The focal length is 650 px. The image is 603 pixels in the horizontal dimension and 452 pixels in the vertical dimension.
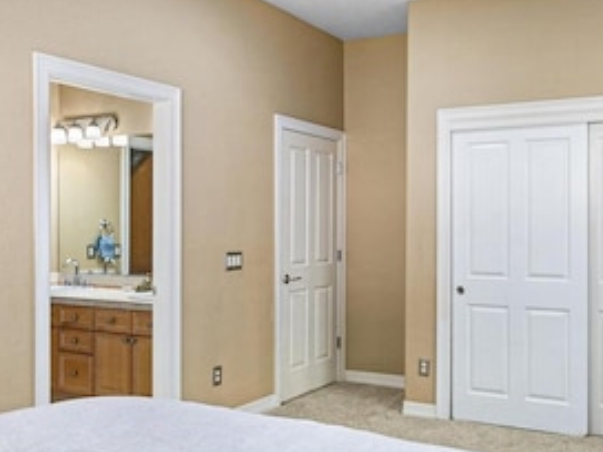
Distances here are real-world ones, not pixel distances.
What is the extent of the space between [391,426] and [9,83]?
2861 millimetres

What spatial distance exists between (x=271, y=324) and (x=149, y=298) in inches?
38.2

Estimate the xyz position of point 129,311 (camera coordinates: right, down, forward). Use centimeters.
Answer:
(-97, 49, 411)

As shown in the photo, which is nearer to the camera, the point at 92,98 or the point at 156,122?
the point at 156,122

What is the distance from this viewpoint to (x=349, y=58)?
17.8ft

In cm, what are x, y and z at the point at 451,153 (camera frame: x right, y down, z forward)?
(102, -49, 427)

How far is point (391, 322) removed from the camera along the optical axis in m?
5.24

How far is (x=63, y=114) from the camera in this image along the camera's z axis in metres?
5.21

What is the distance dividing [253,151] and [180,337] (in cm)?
131

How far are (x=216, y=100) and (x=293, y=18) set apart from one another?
1.09 meters

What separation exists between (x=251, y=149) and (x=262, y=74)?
1.74 ft

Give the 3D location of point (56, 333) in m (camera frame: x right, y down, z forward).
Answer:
(-1.50, 0.67, 4.55)

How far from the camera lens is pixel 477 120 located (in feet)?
13.6

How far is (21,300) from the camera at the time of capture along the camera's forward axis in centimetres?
313

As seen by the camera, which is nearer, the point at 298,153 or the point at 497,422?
the point at 497,422

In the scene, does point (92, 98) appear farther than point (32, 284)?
Yes

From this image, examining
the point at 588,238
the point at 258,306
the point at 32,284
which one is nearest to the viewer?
the point at 32,284

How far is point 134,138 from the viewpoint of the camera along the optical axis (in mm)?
4868

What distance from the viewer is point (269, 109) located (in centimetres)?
459

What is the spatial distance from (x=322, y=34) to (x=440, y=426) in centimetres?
306

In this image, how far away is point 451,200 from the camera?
4.27m

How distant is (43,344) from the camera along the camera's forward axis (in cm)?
320

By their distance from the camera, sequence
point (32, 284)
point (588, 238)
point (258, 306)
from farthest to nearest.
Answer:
point (258, 306) > point (588, 238) > point (32, 284)
